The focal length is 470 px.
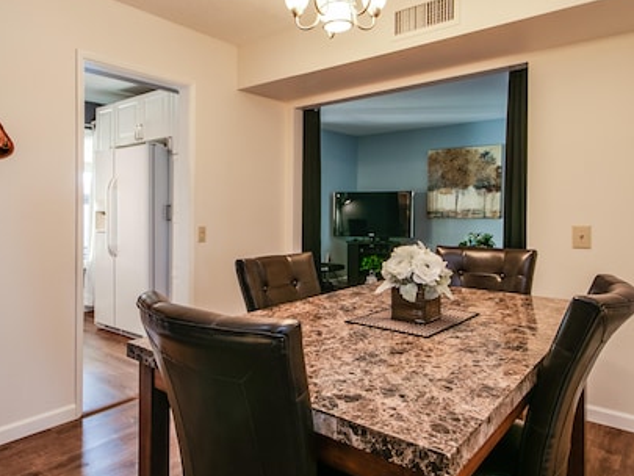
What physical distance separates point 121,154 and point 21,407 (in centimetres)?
250

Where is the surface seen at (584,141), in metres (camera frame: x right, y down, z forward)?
(1.48, -0.54, 2.74)

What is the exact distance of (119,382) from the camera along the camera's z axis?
3088 mm

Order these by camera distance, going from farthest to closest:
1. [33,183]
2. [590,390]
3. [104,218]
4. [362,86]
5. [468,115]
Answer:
[468,115], [104,218], [362,86], [590,390], [33,183]

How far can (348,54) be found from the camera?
293cm

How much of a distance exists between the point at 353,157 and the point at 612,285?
6.13 meters

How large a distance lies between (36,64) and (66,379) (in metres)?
1.73

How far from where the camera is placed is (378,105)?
5.24m

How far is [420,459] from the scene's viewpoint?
80cm

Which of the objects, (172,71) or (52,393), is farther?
(172,71)

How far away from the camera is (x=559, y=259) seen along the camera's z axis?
2.85 metres

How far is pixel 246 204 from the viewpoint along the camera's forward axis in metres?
3.62

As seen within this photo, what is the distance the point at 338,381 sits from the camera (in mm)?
1082

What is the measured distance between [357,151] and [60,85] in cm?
542

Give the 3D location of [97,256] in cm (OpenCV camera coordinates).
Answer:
(-221, 18, 449)

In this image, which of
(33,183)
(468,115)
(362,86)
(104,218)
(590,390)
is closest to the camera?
(33,183)

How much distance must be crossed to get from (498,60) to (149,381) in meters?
2.70

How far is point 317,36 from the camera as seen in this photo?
3.06 m

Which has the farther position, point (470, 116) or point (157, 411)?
point (470, 116)

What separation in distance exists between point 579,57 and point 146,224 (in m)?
3.34

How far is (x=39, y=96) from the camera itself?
233cm

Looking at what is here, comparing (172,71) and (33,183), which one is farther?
(172,71)

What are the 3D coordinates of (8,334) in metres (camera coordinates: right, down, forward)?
(-1.58, 0.49, 2.25)
